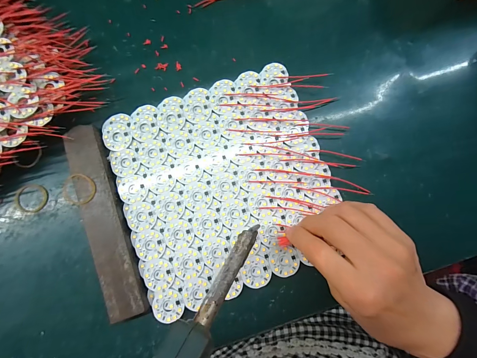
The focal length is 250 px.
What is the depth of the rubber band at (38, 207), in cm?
27.5
